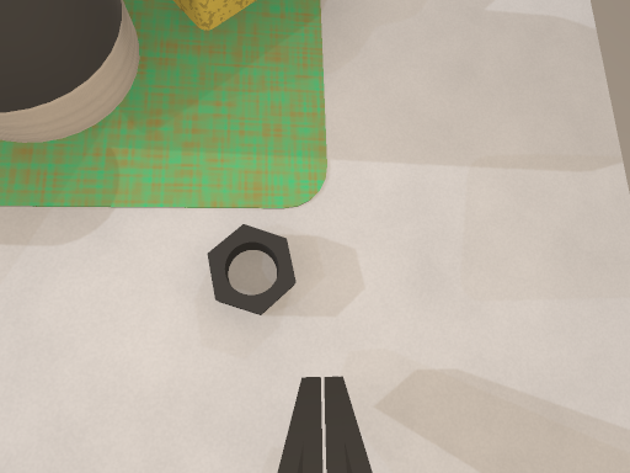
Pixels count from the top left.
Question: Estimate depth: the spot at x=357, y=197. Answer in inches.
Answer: About 4.4in

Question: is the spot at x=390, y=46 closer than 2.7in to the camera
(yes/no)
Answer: No

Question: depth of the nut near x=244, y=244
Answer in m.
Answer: About 0.096m

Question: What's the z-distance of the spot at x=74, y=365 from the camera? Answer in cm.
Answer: About 9.3cm

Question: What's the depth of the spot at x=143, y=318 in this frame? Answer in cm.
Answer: About 9.7cm

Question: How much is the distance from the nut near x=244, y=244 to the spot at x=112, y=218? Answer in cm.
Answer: About 3.6cm

